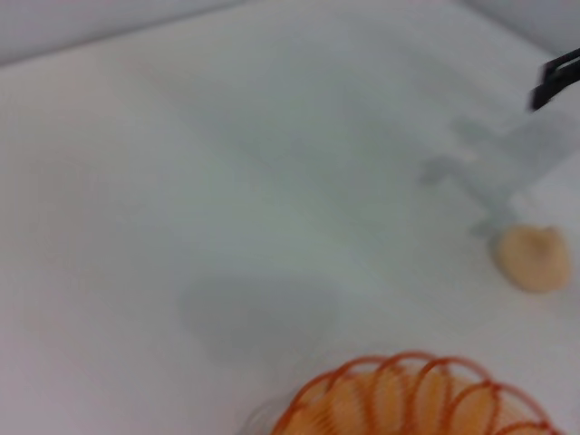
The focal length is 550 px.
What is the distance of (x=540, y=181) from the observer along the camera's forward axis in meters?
0.560

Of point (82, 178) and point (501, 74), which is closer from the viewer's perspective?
point (82, 178)

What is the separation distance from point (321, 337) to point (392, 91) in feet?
1.089

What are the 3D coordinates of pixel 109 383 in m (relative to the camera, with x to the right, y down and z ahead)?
(-0.092, 0.086, 0.292)

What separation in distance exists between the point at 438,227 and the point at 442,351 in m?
0.122

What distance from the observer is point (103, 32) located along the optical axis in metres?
0.505

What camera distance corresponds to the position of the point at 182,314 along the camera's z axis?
13.15 inches

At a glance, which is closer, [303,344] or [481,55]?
[303,344]

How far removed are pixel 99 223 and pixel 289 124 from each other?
202 mm

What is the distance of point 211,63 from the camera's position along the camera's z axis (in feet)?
1.728

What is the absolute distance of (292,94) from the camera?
52.7 centimetres

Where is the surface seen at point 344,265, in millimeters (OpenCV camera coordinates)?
(44, 33, 402)

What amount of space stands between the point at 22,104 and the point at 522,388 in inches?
16.11

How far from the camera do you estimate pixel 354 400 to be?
0.296 metres

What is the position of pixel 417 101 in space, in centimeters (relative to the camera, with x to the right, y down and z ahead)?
(14.3, -12.8, 59.4)

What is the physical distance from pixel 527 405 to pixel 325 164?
0.235m

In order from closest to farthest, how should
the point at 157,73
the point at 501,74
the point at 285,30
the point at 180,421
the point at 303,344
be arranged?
the point at 180,421 → the point at 303,344 → the point at 157,73 → the point at 285,30 → the point at 501,74

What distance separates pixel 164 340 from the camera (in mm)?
319

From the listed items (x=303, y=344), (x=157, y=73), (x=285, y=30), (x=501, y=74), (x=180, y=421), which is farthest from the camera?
(x=501, y=74)

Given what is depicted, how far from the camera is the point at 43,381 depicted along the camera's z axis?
282mm

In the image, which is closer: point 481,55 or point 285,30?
point 285,30

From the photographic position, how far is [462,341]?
1.272 ft

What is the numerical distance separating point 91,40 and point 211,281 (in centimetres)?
27.5
